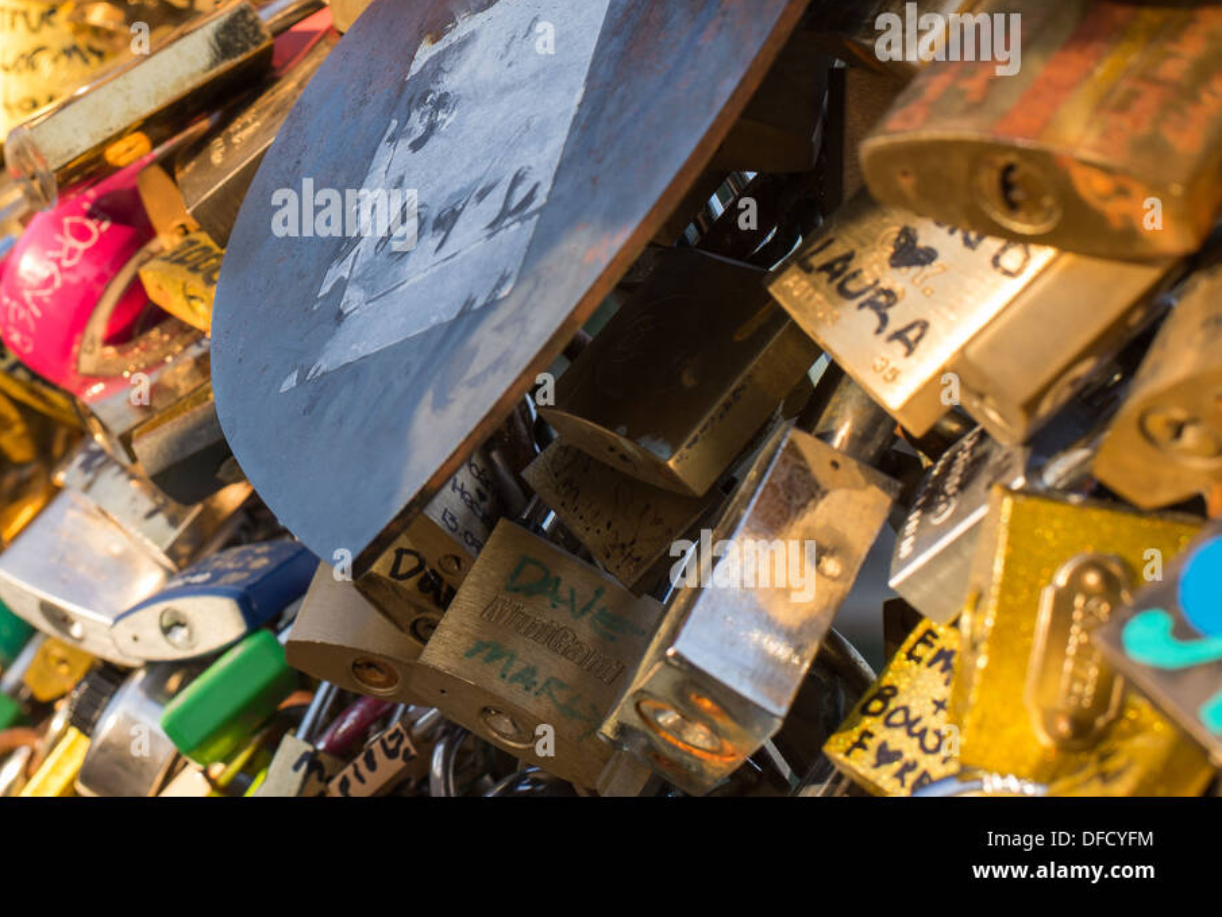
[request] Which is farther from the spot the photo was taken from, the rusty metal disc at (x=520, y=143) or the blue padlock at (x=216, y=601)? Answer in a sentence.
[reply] Ranking the rusty metal disc at (x=520, y=143) and the blue padlock at (x=216, y=601) by depth, the farther comes out as the blue padlock.
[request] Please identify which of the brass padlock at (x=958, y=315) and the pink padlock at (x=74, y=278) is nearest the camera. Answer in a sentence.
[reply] Between the brass padlock at (x=958, y=315) and the pink padlock at (x=74, y=278), the one more in the foreground is the brass padlock.
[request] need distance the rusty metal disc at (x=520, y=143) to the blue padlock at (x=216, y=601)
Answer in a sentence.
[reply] Going straight from the rusty metal disc at (x=520, y=143) to the blue padlock at (x=216, y=601) covers 0.126m.
